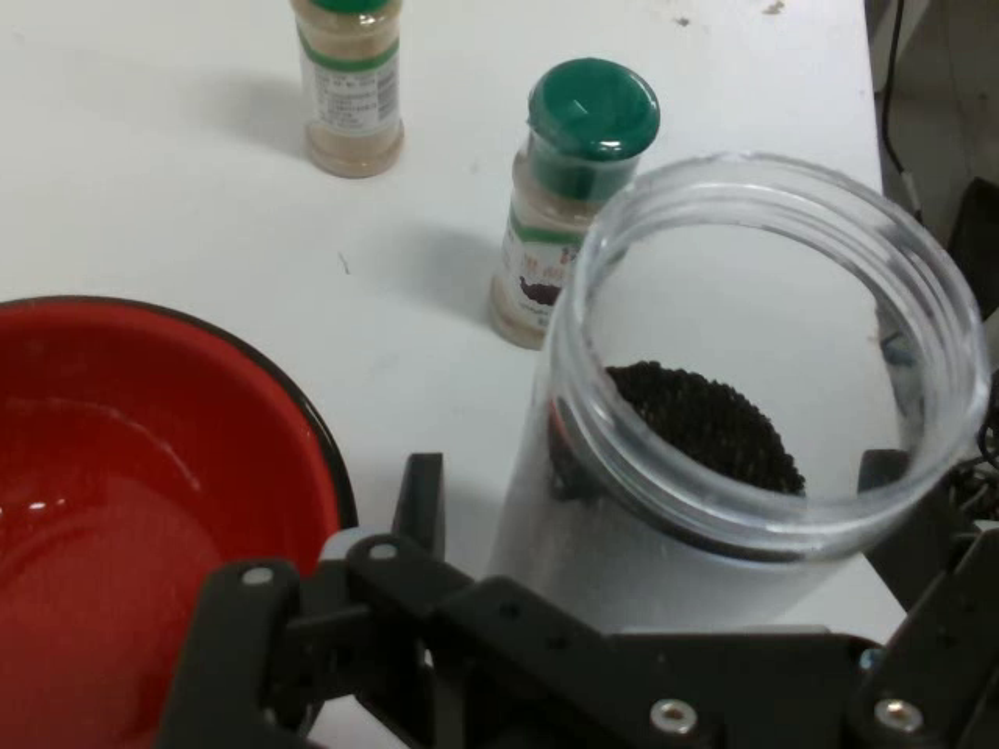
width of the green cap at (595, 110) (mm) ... 35
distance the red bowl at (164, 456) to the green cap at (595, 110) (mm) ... 161
